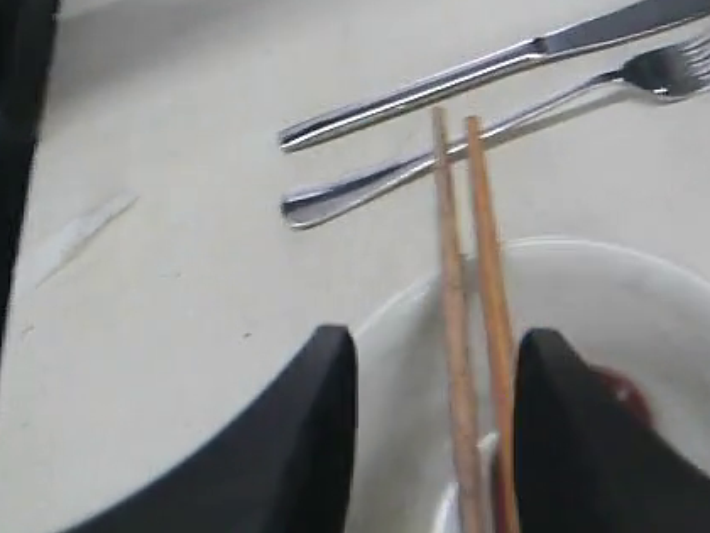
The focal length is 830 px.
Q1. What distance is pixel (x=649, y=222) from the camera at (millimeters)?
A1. In this image, the depth of pixel (x=649, y=222) is roughly 270 mm.

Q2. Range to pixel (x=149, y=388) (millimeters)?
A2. From the look of it, pixel (x=149, y=388) is 311 mm from the camera.

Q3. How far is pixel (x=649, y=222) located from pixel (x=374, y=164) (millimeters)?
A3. Measured point to point, pixel (x=649, y=222) and pixel (x=374, y=164) are 107 mm apart.

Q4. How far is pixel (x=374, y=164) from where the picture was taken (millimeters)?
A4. From where the picture was taken, pixel (x=374, y=164) is about 322 mm away.

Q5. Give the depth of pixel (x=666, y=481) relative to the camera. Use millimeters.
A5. Seen from the camera, pixel (x=666, y=481) lies at a depth of 78 mm.

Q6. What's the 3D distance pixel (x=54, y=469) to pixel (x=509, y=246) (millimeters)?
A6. The real-world distance between pixel (x=54, y=469) and pixel (x=509, y=246) is approximately 184 mm.

